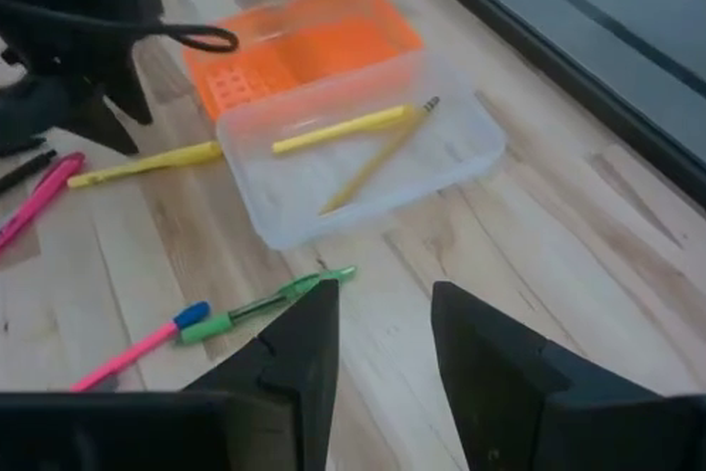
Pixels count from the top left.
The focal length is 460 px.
Asked to hand over the left-hand one of the two as seen in the picture, which would you give, the yellow pen at (194, 153) or the yellow pencil at (343, 196)? the yellow pen
Suppose the frame gets spun around a half turn. Would the yellow pencil at (343, 196) then be to the right or left of the green pen at (220, 324)? left
